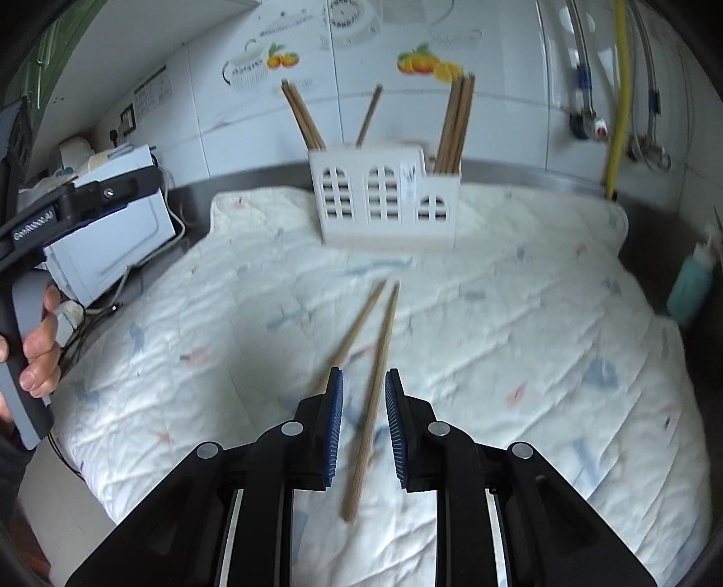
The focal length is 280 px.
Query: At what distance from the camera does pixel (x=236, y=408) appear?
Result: 0.197 m
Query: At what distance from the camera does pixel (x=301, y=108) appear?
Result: 0.254 m
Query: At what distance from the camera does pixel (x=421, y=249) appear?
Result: 0.363 m
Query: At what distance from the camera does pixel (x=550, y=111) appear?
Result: 0.261 m
